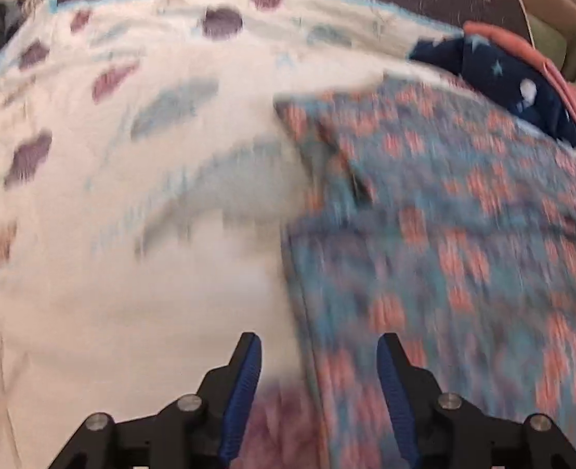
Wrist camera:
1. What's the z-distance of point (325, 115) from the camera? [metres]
0.250
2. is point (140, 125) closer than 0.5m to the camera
yes
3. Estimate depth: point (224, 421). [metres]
0.070
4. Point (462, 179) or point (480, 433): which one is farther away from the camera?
point (462, 179)
